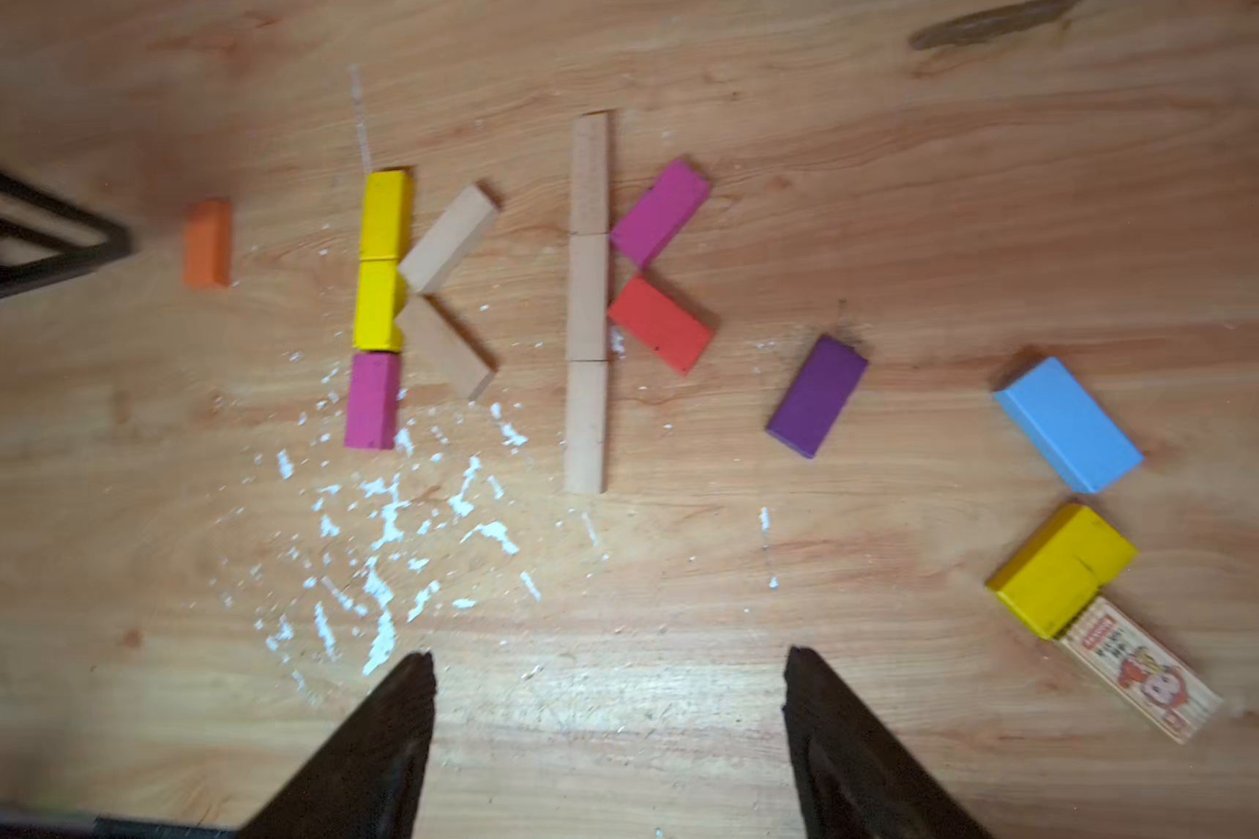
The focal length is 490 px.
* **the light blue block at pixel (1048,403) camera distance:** 25.2cm
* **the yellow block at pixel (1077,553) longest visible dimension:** 6.1cm
